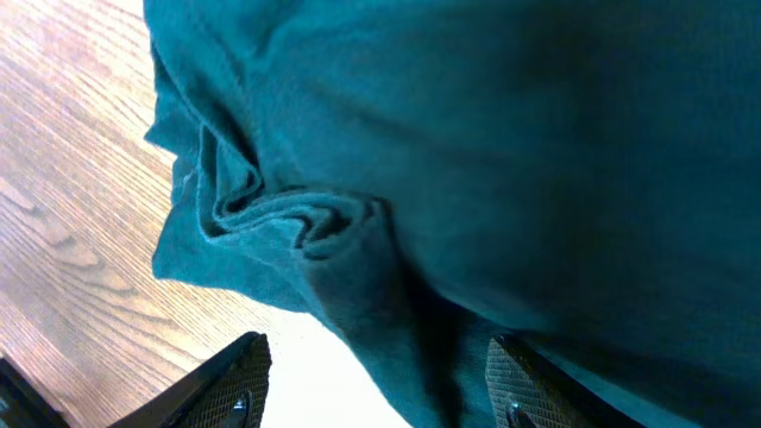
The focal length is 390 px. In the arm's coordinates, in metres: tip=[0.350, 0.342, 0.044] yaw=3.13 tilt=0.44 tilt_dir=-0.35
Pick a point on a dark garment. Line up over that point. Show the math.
Dark garment: at (466, 167)
Going straight down, the gripper lands at: (403, 316)
Error right in the picture ≈ 0.014 m
Error up in the picture ≈ 0.043 m
Picture right, in the arm's axes = (cos(yaw), sin(yaw)) = (cos(3.13), sin(3.13)) = (-1.000, 0.012)
Picture up, in the arm's axes = (-sin(yaw), cos(yaw)) = (-0.012, -1.000)
Move = error right × picture right + error up × picture up = 0.014 × (-1.000, 0.012) + 0.043 × (-0.012, -1.000) = (-0.015, -0.043) m
New position = tip + move = (0.350, 0.342) + (-0.015, -0.043) = (0.335, 0.299) m
Length of the move = √((-0.015)² + (-0.043)²) = 0.046 m
Lined up before moving (within 0.02 m)? 0.046 ≥ 0.02, so no
